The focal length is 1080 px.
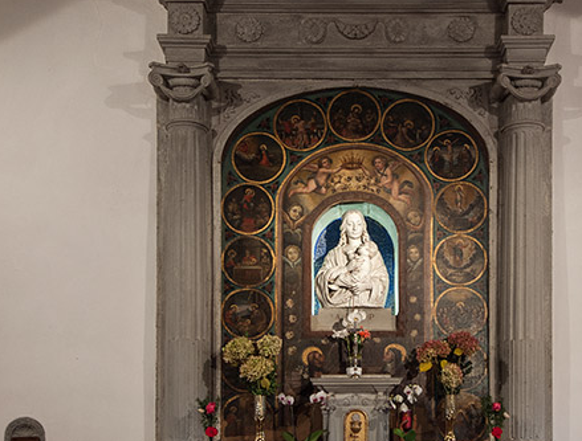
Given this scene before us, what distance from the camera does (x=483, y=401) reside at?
8.48 m

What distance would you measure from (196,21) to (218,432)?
127 inches

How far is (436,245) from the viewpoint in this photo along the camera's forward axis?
8826mm

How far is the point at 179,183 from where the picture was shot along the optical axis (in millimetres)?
8472

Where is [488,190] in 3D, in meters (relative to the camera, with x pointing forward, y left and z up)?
(8.80, -1.62, 0.25)

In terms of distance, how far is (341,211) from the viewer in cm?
900

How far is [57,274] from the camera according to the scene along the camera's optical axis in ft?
28.8

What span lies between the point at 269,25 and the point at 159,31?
3.02 feet

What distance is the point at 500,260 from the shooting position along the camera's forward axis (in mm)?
8628

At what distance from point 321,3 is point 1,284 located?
341cm

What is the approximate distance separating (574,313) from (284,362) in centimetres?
237

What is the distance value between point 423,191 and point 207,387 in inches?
92.7

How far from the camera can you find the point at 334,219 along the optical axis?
899 cm

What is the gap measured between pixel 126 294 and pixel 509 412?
3.16 m

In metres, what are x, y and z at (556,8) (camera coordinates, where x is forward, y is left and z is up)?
(8.83, -2.19, 1.75)

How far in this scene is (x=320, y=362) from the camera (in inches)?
345

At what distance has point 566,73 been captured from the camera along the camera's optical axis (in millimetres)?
8762

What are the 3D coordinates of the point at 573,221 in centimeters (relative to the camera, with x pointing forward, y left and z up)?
(863, -228, -1)
